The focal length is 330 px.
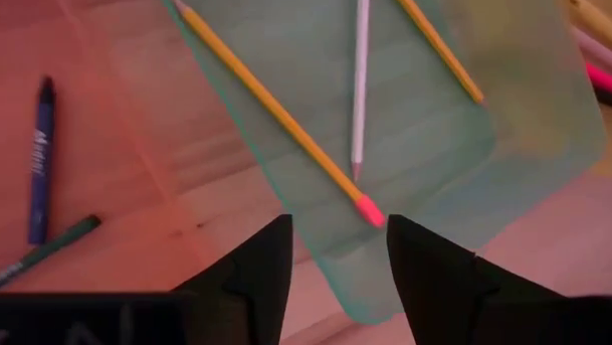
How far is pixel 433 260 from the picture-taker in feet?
0.236

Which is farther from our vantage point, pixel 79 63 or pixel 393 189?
pixel 393 189

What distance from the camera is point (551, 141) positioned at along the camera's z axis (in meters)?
0.256

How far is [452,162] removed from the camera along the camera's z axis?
235 mm

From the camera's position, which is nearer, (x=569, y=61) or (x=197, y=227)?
(x=197, y=227)

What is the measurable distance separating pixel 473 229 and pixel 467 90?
10.4cm

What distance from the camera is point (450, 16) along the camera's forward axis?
0.741 ft

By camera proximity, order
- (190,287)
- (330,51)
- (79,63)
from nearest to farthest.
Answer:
(190,287), (79,63), (330,51)

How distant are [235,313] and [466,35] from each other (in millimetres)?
250

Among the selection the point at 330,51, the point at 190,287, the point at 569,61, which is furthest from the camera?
the point at 569,61

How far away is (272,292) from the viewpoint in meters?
0.077

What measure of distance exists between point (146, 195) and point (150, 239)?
26mm

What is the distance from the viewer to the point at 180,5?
185mm

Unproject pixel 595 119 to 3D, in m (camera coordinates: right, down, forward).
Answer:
(0.245, -0.045, 0.267)

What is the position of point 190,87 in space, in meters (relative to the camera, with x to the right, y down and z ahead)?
(-0.067, -0.049, 0.190)

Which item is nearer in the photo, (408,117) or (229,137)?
(229,137)

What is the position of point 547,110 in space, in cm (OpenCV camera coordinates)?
(19.4, -5.0, 25.4)

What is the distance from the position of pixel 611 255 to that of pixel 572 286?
5.0 cm

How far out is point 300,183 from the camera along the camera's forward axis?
0.683ft

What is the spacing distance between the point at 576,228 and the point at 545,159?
0.228ft

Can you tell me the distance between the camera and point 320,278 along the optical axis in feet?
0.704

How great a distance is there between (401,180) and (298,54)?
0.109 metres

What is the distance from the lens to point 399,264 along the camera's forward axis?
9.2cm
